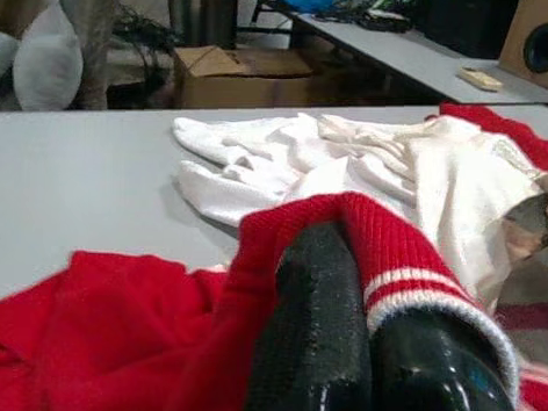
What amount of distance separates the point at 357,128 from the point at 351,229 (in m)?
0.577

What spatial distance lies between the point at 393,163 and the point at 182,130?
0.270 m

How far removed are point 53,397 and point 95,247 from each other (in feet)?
0.536

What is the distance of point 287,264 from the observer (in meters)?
0.077

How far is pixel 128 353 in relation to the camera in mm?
278

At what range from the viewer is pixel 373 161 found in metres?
0.446

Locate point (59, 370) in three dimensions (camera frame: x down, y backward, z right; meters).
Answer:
(0.093, -0.276, -0.120)

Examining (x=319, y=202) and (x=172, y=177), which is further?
(x=172, y=177)

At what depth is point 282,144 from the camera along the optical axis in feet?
1.865

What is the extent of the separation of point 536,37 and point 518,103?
25.5 centimetres

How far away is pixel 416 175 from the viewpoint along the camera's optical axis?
412mm

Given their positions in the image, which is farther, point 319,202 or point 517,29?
point 517,29

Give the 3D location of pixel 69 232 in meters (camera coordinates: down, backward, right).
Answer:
(0.023, -0.412, -0.171)

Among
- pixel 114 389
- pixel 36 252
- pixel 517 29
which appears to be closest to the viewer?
pixel 114 389

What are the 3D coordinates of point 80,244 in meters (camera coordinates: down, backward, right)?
(0.032, -0.401, -0.157)

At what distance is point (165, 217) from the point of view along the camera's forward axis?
44.9cm

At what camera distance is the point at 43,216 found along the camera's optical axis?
428 millimetres

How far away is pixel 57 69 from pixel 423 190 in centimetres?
105.5

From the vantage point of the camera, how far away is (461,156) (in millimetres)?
443

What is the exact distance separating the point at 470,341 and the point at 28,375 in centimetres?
28.8

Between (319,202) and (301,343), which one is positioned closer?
(301,343)

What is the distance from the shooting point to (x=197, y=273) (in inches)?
13.03

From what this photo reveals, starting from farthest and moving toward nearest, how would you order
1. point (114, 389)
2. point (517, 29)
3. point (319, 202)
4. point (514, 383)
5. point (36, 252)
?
point (517, 29) → point (36, 252) → point (114, 389) → point (319, 202) → point (514, 383)
